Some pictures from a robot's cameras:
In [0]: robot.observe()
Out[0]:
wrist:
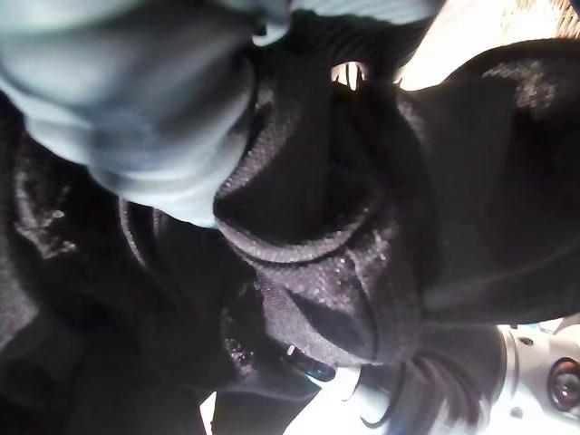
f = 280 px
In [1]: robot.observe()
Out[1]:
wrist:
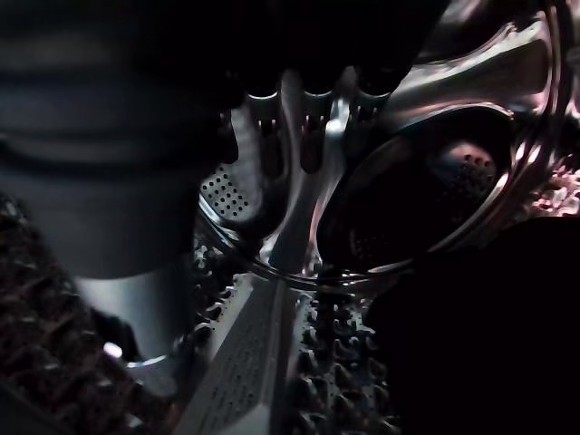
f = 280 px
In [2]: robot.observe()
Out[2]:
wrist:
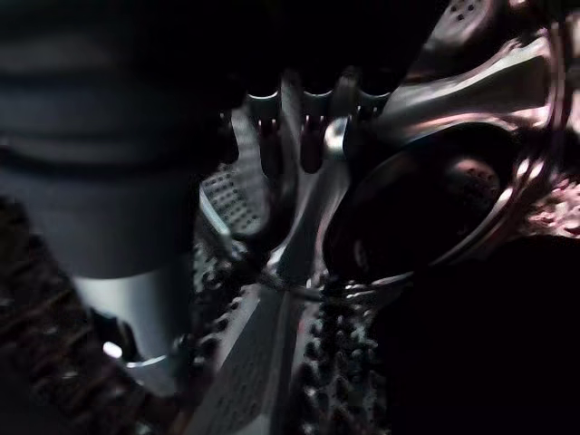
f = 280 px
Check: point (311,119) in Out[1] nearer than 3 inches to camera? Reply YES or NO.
NO.
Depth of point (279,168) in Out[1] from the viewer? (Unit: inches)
Somewhere near 8.1 inches.
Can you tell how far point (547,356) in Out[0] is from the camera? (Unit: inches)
6.7 inches, roughly.
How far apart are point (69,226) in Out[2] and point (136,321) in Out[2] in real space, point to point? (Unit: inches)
They're about 1.3 inches apart.
